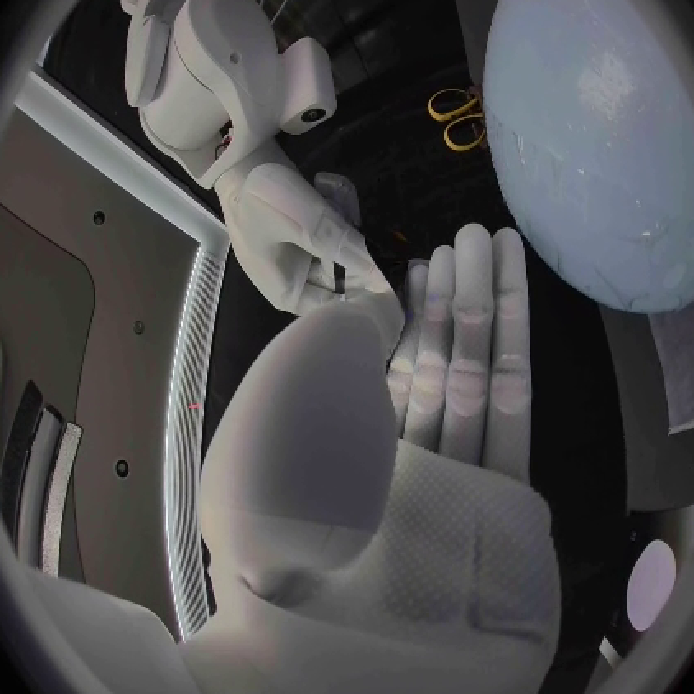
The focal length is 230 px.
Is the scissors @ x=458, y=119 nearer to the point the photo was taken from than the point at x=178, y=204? Yes.
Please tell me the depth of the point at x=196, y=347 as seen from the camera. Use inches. 48.6 in.
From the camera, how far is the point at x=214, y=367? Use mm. 1265 mm.
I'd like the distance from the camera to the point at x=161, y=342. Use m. 1.043 m.
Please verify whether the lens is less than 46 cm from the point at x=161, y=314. No.
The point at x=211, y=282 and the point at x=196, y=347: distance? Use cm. 37.9 cm.
